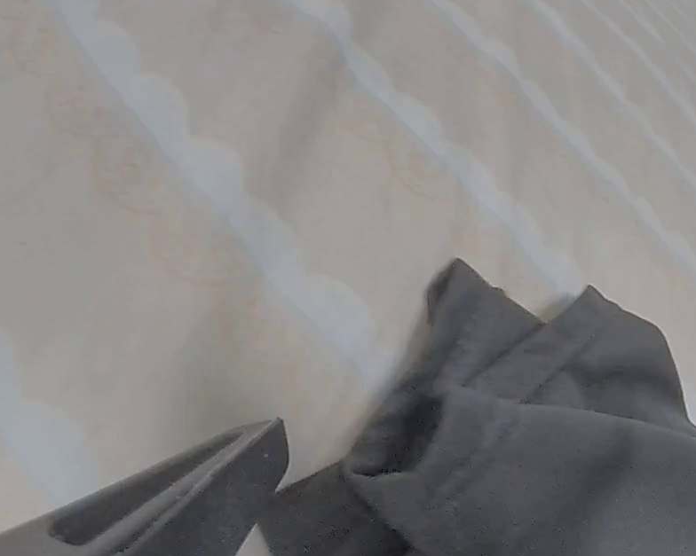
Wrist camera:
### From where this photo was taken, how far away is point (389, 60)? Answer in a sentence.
The distance between the camera and point (389, 60) comes out to 18.0 cm.

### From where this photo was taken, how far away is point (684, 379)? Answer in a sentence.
The distance between the camera and point (684, 379) comes out to 17.1 cm.

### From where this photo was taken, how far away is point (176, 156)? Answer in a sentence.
The distance between the camera and point (176, 156) comes out to 13.6 cm.

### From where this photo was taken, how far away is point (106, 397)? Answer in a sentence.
The distance between the camera and point (106, 397) comes out to 11.1 cm.

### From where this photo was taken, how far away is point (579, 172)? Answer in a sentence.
The distance between the camera and point (579, 172) comes out to 19.7 cm.

